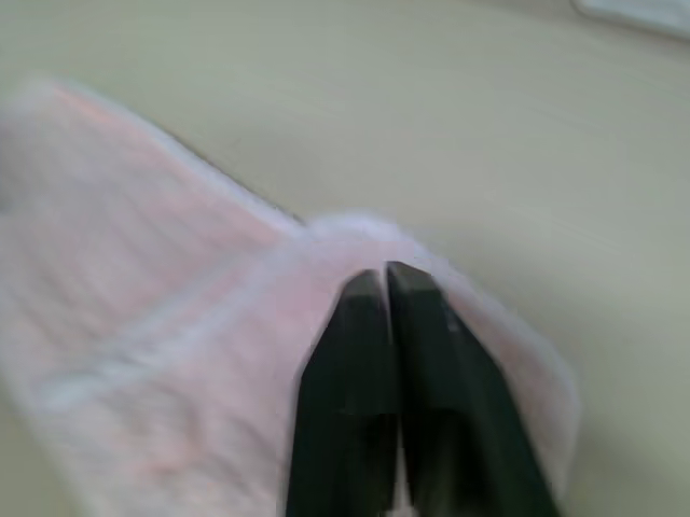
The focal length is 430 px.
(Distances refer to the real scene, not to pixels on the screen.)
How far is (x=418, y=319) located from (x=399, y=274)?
16 millimetres

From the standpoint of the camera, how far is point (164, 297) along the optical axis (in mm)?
169

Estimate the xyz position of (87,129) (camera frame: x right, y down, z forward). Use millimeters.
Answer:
(-148, -76, 249)

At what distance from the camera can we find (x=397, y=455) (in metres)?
0.066

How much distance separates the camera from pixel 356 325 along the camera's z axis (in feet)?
0.230

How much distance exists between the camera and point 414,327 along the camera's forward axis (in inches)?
2.70

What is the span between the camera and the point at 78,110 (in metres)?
0.263

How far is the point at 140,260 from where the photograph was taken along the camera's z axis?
0.601 feet

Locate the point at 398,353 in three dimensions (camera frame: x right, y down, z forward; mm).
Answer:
(10, 16, 71)

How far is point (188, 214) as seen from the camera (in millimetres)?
197

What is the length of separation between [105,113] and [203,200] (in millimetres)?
115

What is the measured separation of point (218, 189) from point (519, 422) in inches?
6.97

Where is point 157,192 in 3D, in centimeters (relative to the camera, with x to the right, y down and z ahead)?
(-8.9, -3.2, 20.9)

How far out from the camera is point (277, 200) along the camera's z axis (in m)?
0.200

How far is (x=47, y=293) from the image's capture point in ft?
0.577
